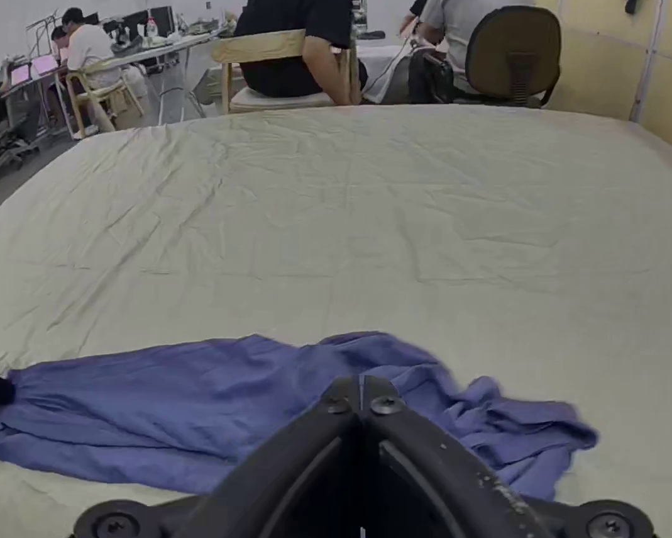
1. Tell me: the spot at (652, 178) or the spot at (381, 16), which is nearer the camera?
A. the spot at (381, 16) B. the spot at (652, 178)
B
2. Between the spot at (536, 124) and the spot at (295, 266), what's the distance?
A. 1.517 m B. 0.777 m C. 2.964 m
B
3. Depth comparison between the spot at (295, 266) and the spot at (495, 39): which is farther?
A. the spot at (495, 39) B. the spot at (295, 266)
A
4. Calculate the distance from the spot at (652, 178) to the spot at (622, 391).
A. 1.058 m B. 0.596 m C. 1.878 m
B
5. Who is nearer to the camera, the spot at (536, 124) or the spot at (150, 418)?
A. the spot at (536, 124) B. the spot at (150, 418)
B
